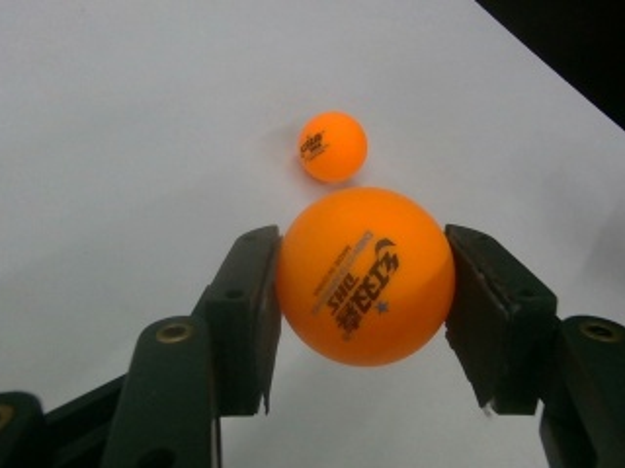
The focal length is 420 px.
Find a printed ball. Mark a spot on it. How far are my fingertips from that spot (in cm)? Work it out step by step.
Where the fingertips would meet: pixel (359, 258), depth ≈ 11.2 cm
Printed ball: pixel (366, 273), depth ≈ 6.9 cm
Forward = object depth − fingertip depth = 6.9 − 11.2 = -4.3 cm
Right of the fingertips ≈ -0.3 cm
Down from the fingertips ≈ 0.0 cm
Total distance = √(forward² + right² + down²) = √((-4.3)² + (-0.3)² + 0.0²) = 4.3 cm
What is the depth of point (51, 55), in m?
0.231
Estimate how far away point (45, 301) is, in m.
0.168
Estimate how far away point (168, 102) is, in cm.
24.4
